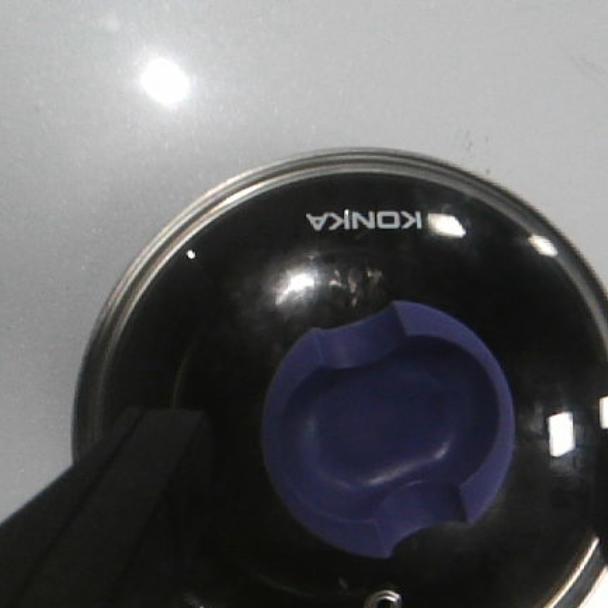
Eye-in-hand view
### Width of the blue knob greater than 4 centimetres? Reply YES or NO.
YES

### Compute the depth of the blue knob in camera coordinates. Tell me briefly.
Its depth is about 16.7 centimetres.

